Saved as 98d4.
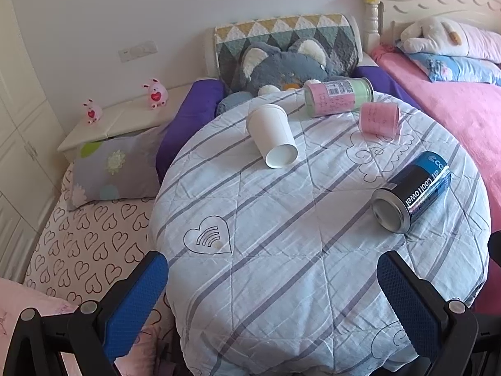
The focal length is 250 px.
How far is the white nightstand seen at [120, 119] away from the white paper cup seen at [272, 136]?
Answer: 125.8 cm
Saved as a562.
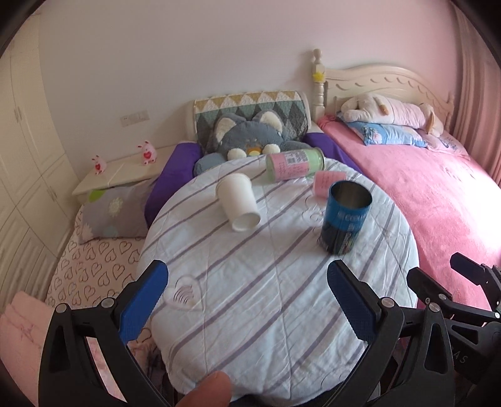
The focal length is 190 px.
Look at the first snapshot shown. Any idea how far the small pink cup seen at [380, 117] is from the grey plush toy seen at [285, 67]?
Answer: 69.6 cm
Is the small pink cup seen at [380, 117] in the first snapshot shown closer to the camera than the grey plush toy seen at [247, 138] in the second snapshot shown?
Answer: yes
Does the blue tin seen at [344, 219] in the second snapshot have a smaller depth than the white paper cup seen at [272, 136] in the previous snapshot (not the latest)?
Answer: yes
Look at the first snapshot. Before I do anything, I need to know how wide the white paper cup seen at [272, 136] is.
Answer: 6.0 cm
